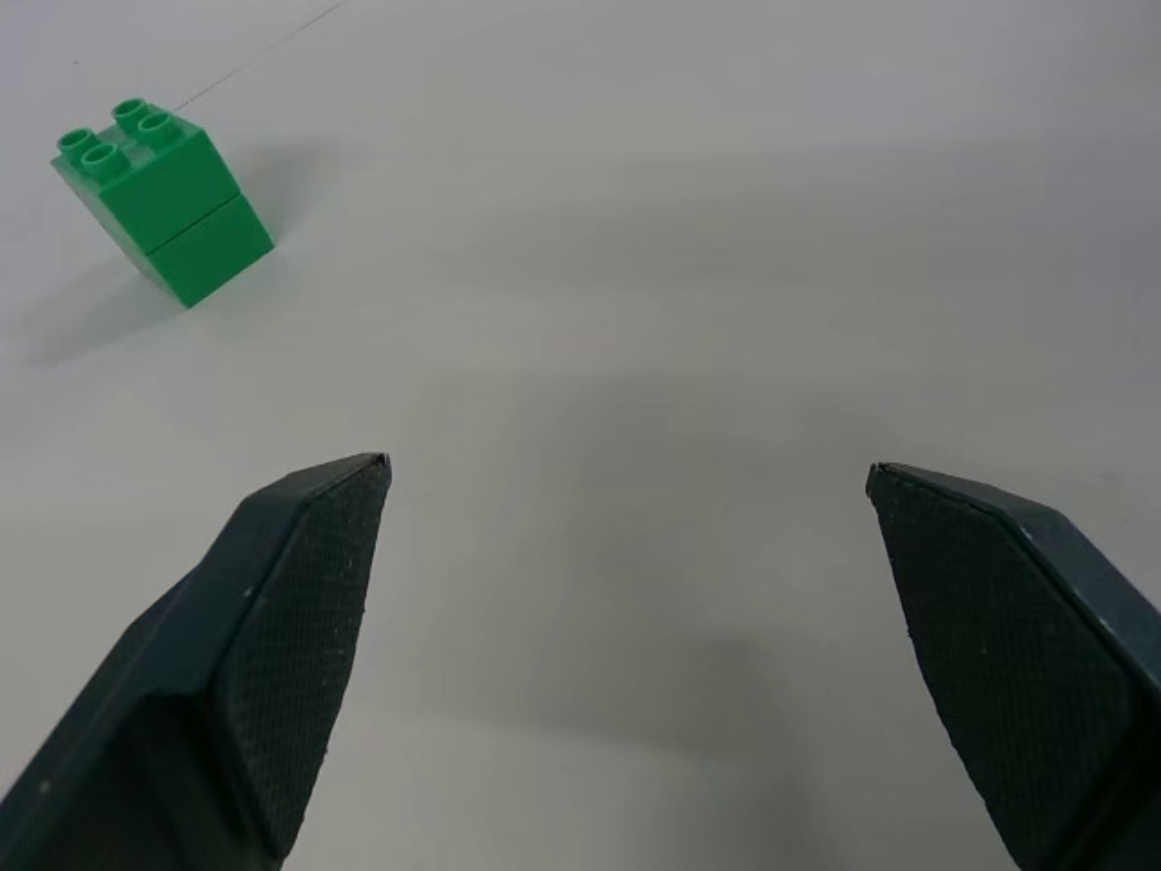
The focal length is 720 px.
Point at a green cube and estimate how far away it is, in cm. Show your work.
Pixel: (160, 198)
Edge pixels: (112, 126), (228, 280)
Size in pixels = √((228 − 112)² + (280 − 126)²) = 193 px
Physical size ≈ 5.5 cm
Depth = focal length × physical size ÷ size in pixels = 720 × 5.5 ÷ 193 = 20.5 cm
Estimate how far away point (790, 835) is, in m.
0.092
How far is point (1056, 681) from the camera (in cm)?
6.4
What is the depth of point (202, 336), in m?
0.207
